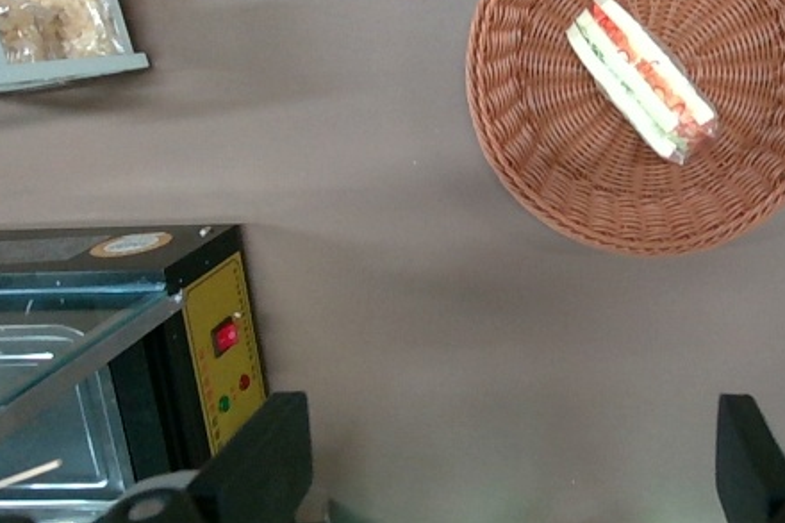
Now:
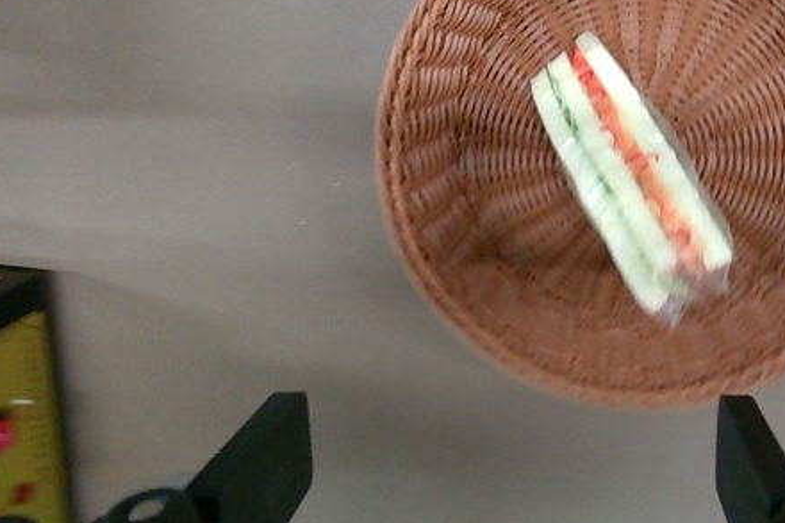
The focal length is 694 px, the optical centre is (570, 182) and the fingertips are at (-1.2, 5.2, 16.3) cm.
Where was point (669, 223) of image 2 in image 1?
[670, 100]
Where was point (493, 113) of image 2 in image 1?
[542, 60]
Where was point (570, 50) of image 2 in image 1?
[589, 7]
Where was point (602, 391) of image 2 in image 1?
[645, 244]
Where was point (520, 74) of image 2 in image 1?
[557, 29]
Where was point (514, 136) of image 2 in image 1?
[559, 74]
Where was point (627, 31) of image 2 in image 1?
out of view
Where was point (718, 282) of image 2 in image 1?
[707, 130]
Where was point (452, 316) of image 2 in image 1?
[533, 204]
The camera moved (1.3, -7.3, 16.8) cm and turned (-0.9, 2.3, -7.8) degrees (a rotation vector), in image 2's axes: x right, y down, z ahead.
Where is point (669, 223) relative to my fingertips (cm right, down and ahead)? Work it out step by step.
Match in image 1: (670, 100)
Lens distortion: small
Without the rotation = (670, 100) rotated by (0.9, -2.3, 7.8) degrees = (653, 102)
Parallax in y = 102 - 223 = -121 px
Pixels from centre = 102 - 182 = -80 px
Depth = (focal length * move down - pixels from centre * move ahead) / parallax = (694 * (-7.3) - (-80) * 16.8) / (-121) = (-5066.2 - (-1344)) / (-121) = -3722.2 / (-121) = 30.8 cm
Right of the camera = (x - centre x) * depth / focal length = (669 - 570) * 30.8 / 694 = 4.4 cm
Down from the camera = (y - centre y) * depth / focal length = (223 - 182) * 30.8 / 694 = 1.8 cm
Offset = (right, down, depth) - fingertips = (4.4, 1.8, 30.8) - (-1.2, 5.2, 16.3) = (5.6, -3.4, 14.5) cm
Between the fingers? no
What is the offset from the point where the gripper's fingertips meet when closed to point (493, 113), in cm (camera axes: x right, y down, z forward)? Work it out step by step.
Match in image 1: (542, 60)
Lens distortion: small
Without the rotation = (542, 60) rotated by (0.9, -2.3, 7.8) degrees = (532, 44)
Parallax in y = 44 - 113 = -69 px
Pixels from centre = 44 - 182 = -138 px
Depth = (focal length * move down - pixels from centre * move ahead) / parallax = (694 * (-7.3) - (-138) * 16.8) / (-69) = (-5066.2 - (-2318.4)) / (-69) = -2747.8 / (-69) = 39.8 cm
Right of the camera = (x - centre x) * depth / focal length = (493 - 570) * 39.8 / 694 = -4.4 cm
Down from the camera = (y - centre y) * depth / focal length = (113 - 182) * 39.8 / 694 = -4.0 cm
Offset = (right, down, depth) - fingertips = (-4.4, -4.0, 39.8) - (-1.2, 5.2, 16.3) = (-3.2, -9.2, 23.5) cm
Between the fingers? no
